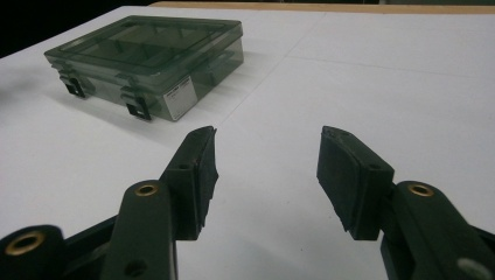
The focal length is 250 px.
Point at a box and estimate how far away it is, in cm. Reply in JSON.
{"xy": [160, 68], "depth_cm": 21.0}
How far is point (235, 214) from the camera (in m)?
0.158
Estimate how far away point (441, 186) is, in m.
0.151
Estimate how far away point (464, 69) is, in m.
0.230
